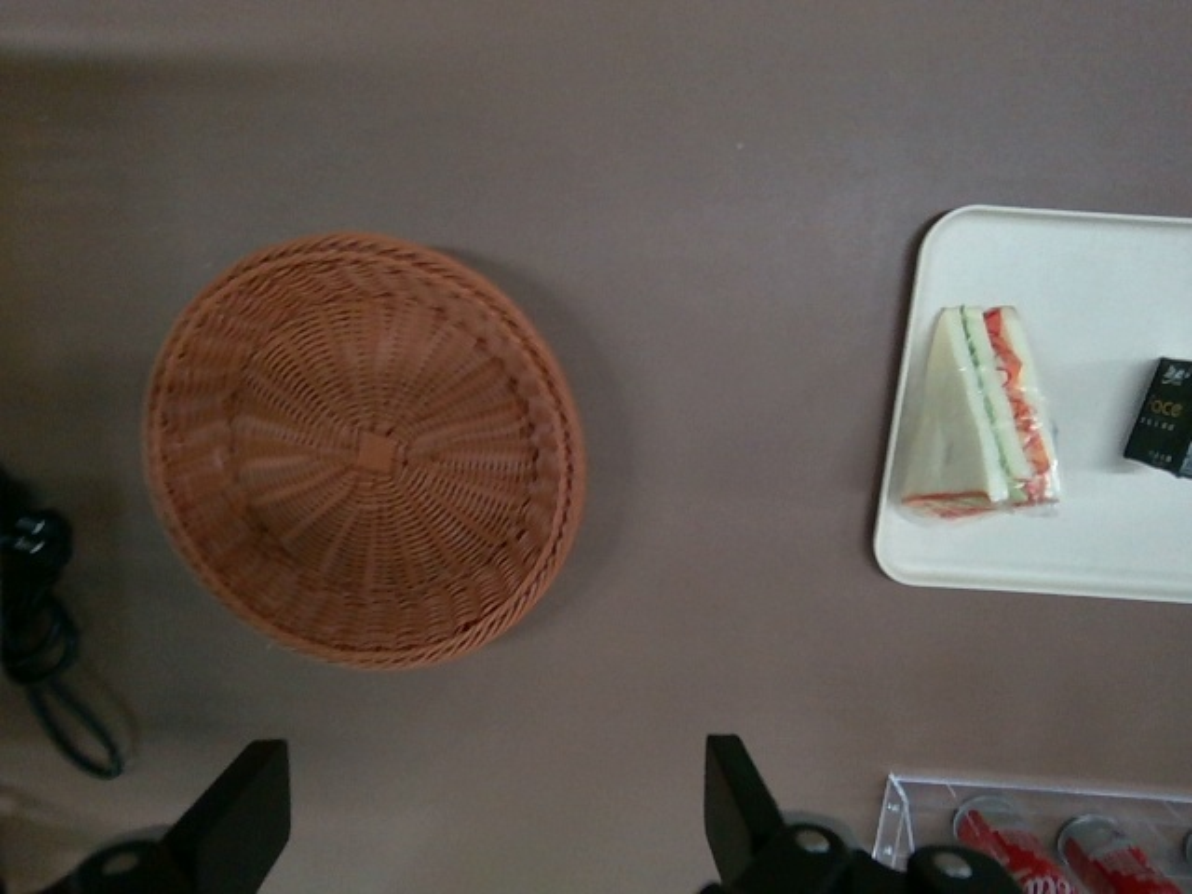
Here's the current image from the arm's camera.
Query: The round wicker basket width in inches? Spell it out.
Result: Twelve inches.
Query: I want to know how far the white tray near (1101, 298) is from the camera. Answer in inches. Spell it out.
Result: Nineteen inches.
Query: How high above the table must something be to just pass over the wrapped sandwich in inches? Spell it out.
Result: Four inches.
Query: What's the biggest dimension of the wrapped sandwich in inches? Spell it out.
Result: Six inches.
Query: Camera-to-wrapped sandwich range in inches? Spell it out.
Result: Seventeen inches.
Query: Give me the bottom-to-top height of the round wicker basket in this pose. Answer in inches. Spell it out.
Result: Two inches.
